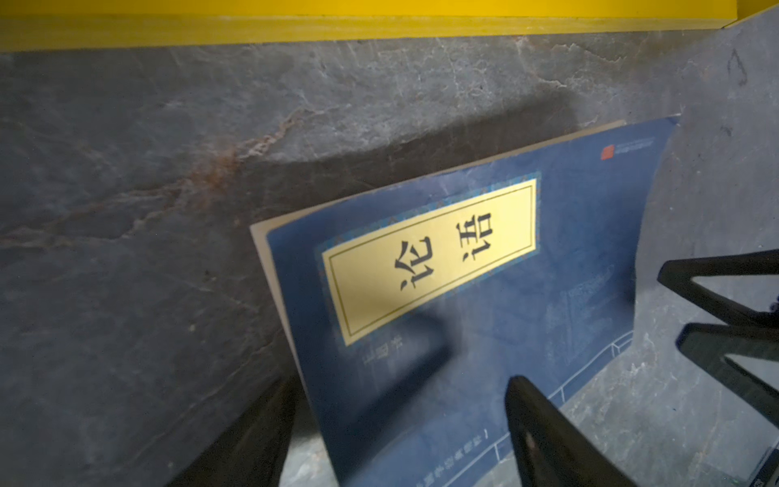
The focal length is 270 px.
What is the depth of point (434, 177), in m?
0.088
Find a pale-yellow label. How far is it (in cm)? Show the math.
Pixel: (399, 266)
Endpoints: (422, 214), (451, 289)
Span in pixels = √((451 − 422)² + (289 − 214)²) = 80 px
Actual span ≈ 2.9 cm
Depth = focal length × actual span / span in pixels = 270 × 2.9 / 80 = 9.8 cm
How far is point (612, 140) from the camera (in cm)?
12.6
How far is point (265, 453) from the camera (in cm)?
8.0
